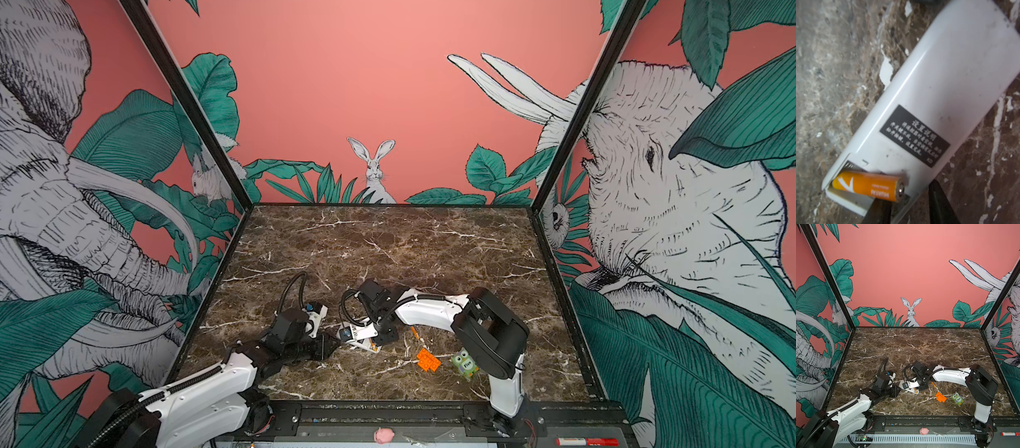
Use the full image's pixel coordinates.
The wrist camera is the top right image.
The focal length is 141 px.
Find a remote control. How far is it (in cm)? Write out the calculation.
Pixel: (949, 75)
Opposite edges: (891, 82), (965, 140)
Span in the image = sqrt((965 - 891)^2 + (140 - 82)^2) = 94 px
Real span: about 5.1 cm
Depth = focal length * real span / span in the image = 141 * 5.1 / 94 = 7.6 cm
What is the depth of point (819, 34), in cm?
7.7
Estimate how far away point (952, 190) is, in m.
0.110
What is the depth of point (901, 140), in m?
0.075
